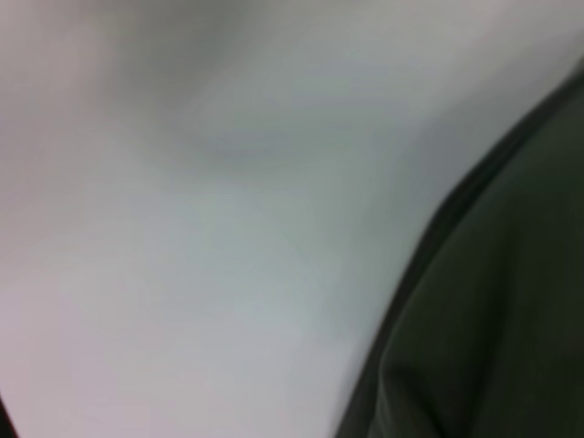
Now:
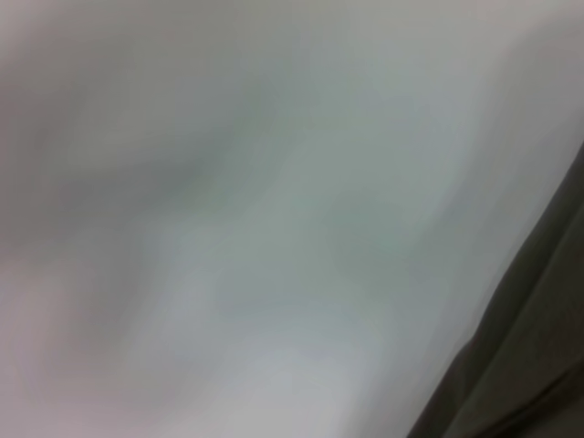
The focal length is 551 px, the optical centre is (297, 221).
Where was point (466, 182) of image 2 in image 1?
out of view
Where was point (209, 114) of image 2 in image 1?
out of view
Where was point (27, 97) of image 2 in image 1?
out of view
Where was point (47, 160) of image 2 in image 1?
out of view
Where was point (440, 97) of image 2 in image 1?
out of view
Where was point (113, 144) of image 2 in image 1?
out of view
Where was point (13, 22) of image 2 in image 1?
out of view
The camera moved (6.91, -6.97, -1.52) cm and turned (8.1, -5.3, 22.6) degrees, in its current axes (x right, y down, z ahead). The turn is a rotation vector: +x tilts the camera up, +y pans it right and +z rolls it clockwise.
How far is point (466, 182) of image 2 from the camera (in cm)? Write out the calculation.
Match in image 1: out of view, so can't triangulate
Depth ≈ 21.5 cm
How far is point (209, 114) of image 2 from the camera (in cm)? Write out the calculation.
Match in image 1: out of view, so can't triangulate
Depth ≈ 23.2 cm
